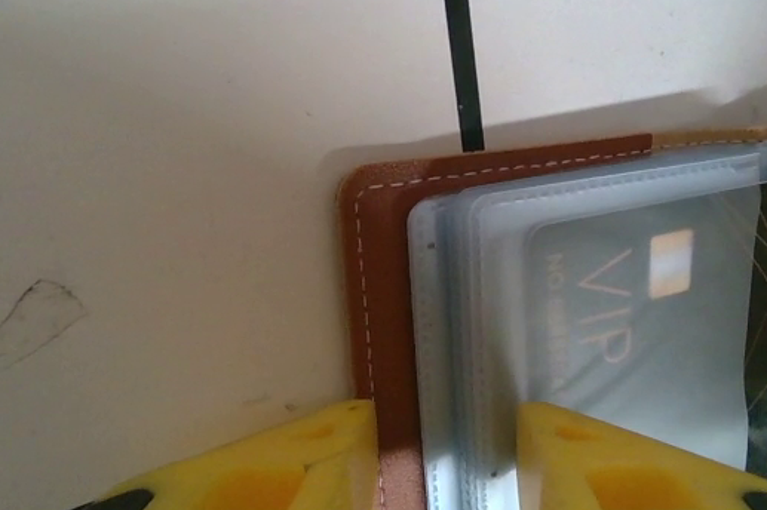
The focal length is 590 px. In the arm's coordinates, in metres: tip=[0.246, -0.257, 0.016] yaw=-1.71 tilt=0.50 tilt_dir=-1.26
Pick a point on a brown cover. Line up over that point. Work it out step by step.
Brown cover: pixel (377, 197)
Going straight down, the gripper lands at: (445, 429)
Error right in the picture ≈ -0.008 m
Error up in the picture ≈ 0.038 m
Picture right, in the arm's axes = (cos(yaw), sin(yaw)) = (cos(-1.71), sin(-1.71)) = (-0.139, -0.990)
Picture up, in the arm's axes = (-sin(yaw), cos(yaw)) = (0.990, -0.139)
Move = error right · picture right + error up · picture up = -0.008 · (-0.139, -0.990) + 0.038 · (0.990, -0.139) = (0.039, 0.003) m
Target = tip + move = (0.246, -0.257) + (0.039, 0.003) = (0.285, -0.254) m
Distance to move = √(0.039² + 0.003²) = 0.039 m
Lined up already (within 0.02 m)? 0.039 ≥ 0.02, so no
